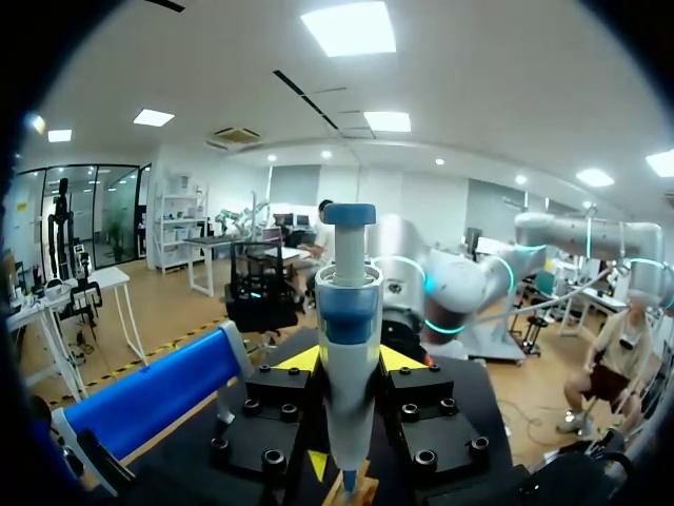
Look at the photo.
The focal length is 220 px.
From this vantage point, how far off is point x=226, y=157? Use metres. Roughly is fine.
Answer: approximately 4.4 m
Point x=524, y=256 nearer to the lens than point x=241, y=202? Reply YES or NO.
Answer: YES
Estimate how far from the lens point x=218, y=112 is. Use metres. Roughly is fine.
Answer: approximately 2.3 m
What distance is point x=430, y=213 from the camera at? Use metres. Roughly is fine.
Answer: approximately 4.9 m
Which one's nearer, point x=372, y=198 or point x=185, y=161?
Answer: point x=185, y=161
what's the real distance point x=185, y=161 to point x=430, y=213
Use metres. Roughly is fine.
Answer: approximately 5.7 m
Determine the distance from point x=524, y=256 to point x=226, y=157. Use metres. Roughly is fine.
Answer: approximately 5.7 m
